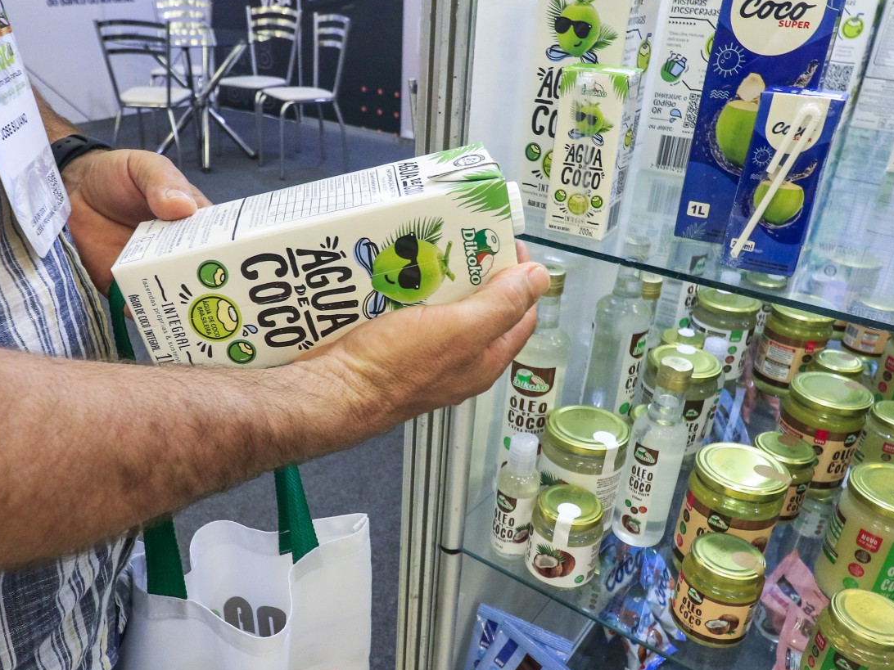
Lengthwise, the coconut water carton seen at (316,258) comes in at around 7.9 inches.
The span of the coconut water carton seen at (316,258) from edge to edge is 3.0 inches.
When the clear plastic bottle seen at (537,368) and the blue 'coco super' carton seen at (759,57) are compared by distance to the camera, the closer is the blue 'coco super' carton.
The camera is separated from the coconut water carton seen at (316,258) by 18.8 inches.
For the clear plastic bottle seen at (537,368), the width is 1.6 inches.
